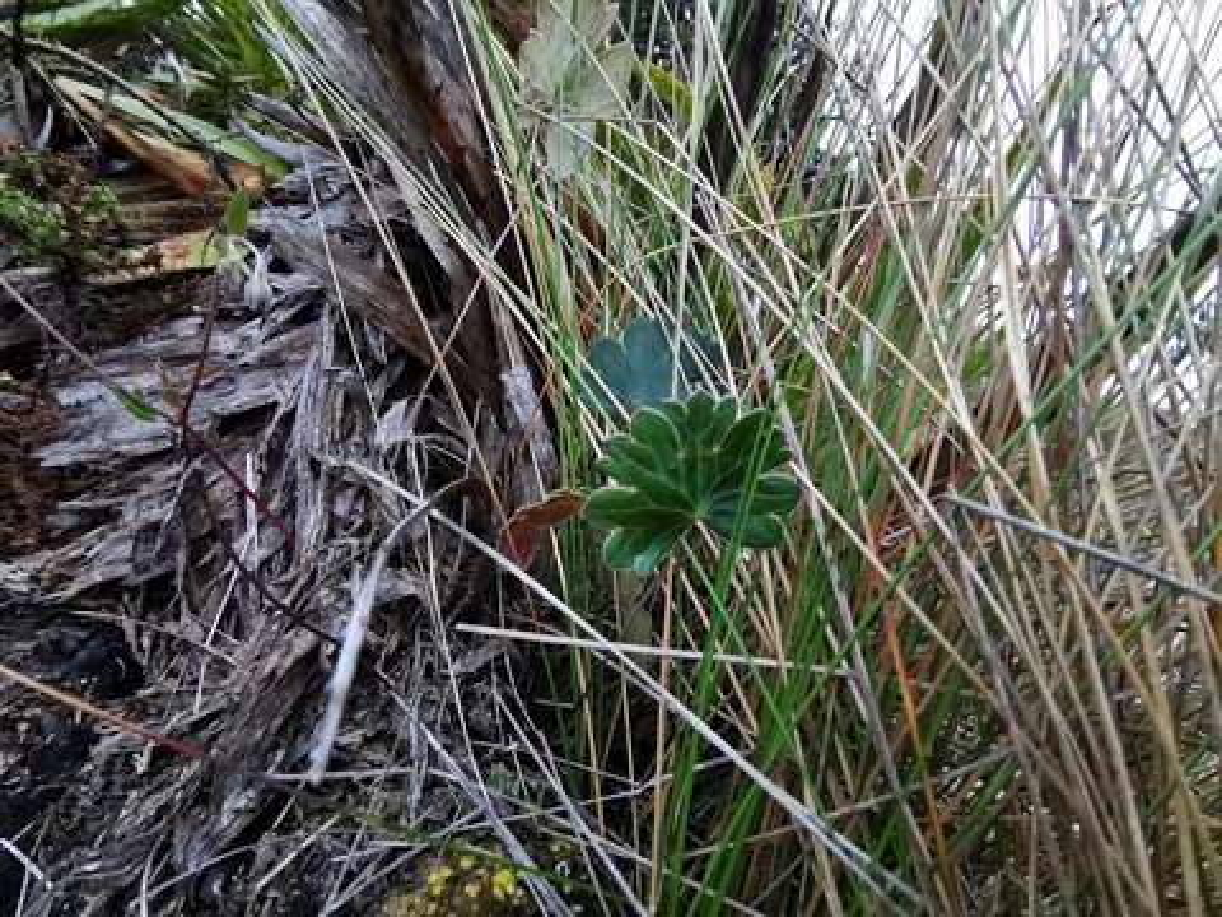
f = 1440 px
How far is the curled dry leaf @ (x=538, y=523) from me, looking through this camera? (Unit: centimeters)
roughly 32.0 centimetres
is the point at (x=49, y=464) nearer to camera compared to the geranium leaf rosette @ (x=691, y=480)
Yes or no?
no
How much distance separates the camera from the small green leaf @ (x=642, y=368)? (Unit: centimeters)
roughly 32.7 centimetres
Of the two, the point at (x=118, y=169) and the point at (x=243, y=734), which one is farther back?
the point at (x=118, y=169)
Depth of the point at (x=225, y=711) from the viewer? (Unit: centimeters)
roughly 31.6 centimetres
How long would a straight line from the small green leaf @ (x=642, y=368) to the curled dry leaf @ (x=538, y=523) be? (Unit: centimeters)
roughly 4.3 centimetres
